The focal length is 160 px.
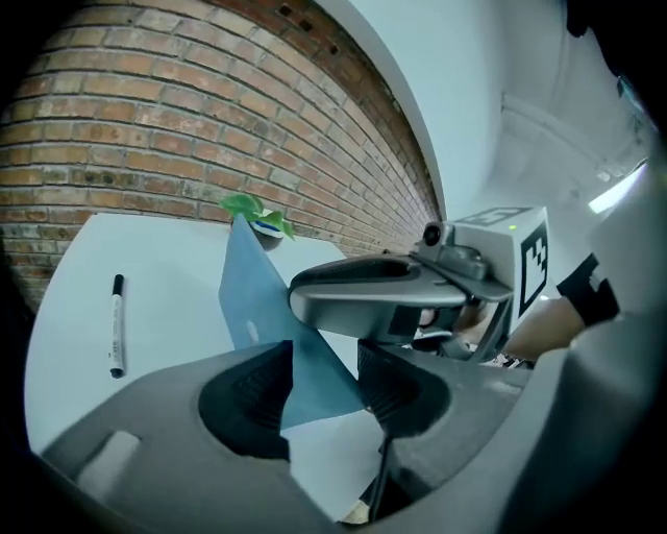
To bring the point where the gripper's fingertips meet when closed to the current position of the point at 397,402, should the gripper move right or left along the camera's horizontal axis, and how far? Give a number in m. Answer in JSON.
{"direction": "right", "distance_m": 0.024}

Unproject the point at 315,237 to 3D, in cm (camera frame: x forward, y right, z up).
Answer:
(79.6, -7.2, 13.3)

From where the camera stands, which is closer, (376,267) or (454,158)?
(376,267)

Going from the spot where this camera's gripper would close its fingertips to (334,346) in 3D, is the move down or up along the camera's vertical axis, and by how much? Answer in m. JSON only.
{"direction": "down", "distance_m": 0.102}

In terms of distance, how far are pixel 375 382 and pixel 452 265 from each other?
0.289ft

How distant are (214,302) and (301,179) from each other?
50.5 centimetres

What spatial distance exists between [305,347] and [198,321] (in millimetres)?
190

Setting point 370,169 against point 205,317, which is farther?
point 370,169

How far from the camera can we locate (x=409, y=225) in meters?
1.41

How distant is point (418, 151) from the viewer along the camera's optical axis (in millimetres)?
771

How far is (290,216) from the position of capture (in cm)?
62.7

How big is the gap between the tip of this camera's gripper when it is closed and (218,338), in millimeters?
181

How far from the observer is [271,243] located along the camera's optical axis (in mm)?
384

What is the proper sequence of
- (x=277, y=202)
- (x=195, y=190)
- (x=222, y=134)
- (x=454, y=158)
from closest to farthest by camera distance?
1. (x=222, y=134)
2. (x=195, y=190)
3. (x=277, y=202)
4. (x=454, y=158)

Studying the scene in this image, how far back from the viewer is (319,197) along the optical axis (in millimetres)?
645

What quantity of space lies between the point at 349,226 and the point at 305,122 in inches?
23.03

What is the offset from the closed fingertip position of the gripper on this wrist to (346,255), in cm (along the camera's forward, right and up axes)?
(98.5, 11.2, 11.2)

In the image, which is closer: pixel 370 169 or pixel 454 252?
pixel 454 252

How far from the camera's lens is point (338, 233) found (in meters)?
0.88

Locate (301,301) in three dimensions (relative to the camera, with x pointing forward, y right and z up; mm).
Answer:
(85, -15, -21)

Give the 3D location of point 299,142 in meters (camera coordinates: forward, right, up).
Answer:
(0.441, -0.098, 0.399)

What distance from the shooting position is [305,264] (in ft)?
1.49

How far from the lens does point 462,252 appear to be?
89 millimetres

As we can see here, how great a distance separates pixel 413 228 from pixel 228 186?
1643 millimetres

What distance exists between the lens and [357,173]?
0.67 m

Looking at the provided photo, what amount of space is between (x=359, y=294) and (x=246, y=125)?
0.53m

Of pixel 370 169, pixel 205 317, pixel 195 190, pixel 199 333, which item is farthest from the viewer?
pixel 370 169
